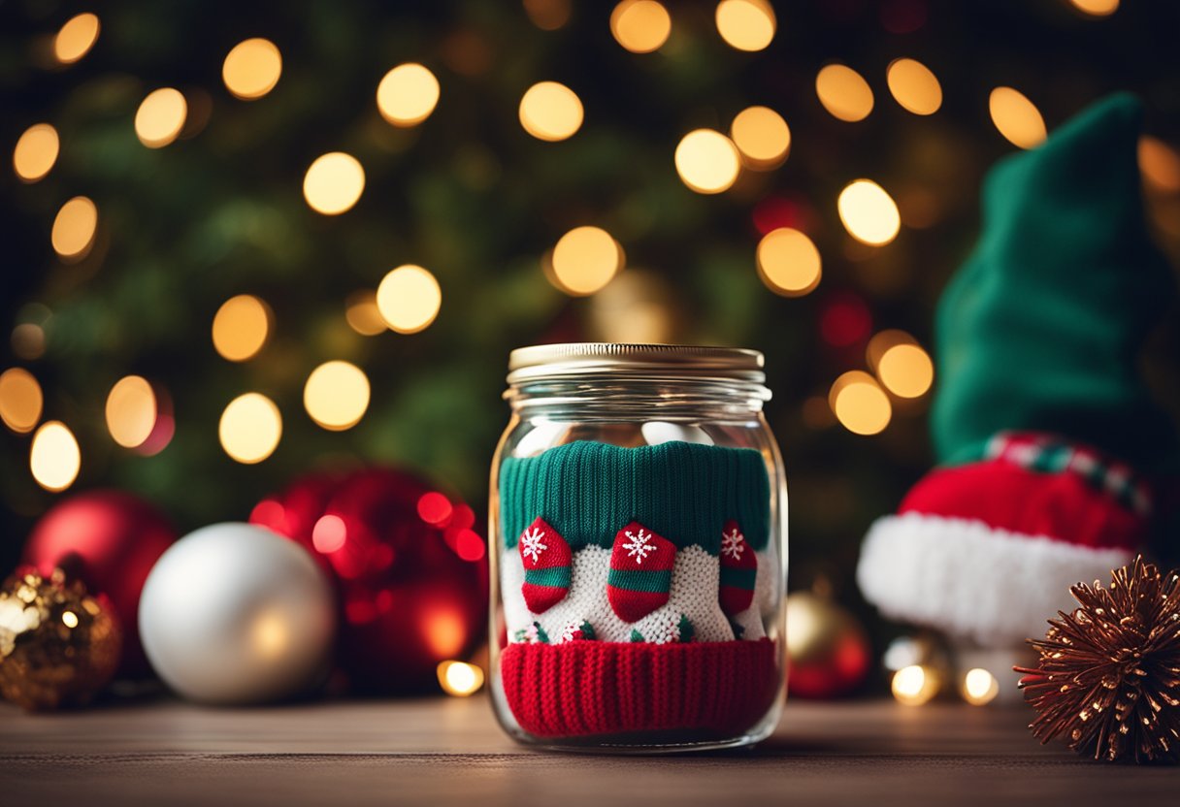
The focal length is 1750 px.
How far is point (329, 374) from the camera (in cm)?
83.3
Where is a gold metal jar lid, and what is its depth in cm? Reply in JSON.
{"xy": [633, 361], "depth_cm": 54.4}
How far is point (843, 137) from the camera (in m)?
0.843
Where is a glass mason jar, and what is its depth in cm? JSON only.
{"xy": [639, 549], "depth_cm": 52.3}
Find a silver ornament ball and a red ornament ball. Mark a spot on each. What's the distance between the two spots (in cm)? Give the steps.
Silver ornament ball: pixel (236, 617), depth ≈ 65.1 cm
Red ornament ball: pixel (389, 570), depth ≈ 71.3 cm
Difference across the image ≈ 5.1 cm
Depth difference = 71.3 - 65.1 = 6.2 cm
Total distance = √(difference across the image² + depth difference²) = √(5.1² + 6.2²) = 8.0 cm
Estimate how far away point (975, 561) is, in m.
0.625
